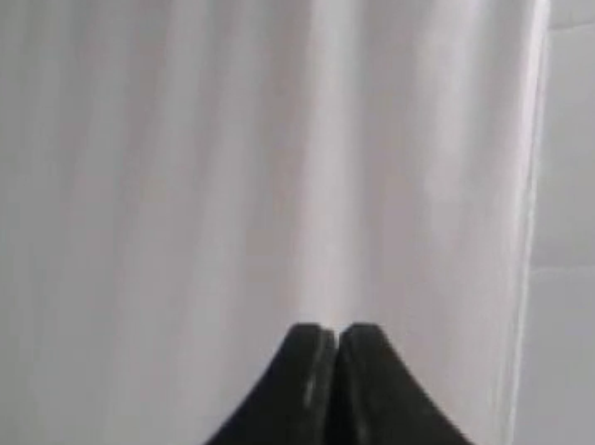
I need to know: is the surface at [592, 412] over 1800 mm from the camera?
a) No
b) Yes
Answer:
a)
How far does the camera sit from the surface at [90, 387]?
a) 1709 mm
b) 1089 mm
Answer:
b)
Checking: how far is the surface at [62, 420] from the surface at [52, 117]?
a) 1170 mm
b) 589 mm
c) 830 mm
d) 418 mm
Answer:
d)
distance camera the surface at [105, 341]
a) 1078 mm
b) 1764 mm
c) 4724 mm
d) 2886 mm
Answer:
a)
